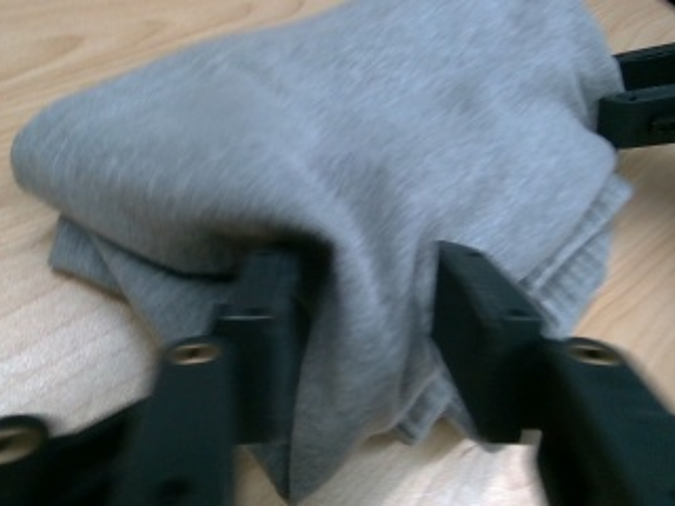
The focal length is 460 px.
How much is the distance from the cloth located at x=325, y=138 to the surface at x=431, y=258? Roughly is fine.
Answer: 2 in
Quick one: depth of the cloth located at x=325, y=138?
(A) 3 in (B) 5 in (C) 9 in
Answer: (B) 5 in
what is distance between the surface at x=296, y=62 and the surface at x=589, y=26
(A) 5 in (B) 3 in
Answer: (A) 5 in
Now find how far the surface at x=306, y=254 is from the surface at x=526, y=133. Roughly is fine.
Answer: 4 in
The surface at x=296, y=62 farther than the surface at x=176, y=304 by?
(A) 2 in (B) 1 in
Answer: (A) 2 in
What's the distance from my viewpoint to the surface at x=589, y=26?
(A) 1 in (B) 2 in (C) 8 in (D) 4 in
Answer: (C) 8 in
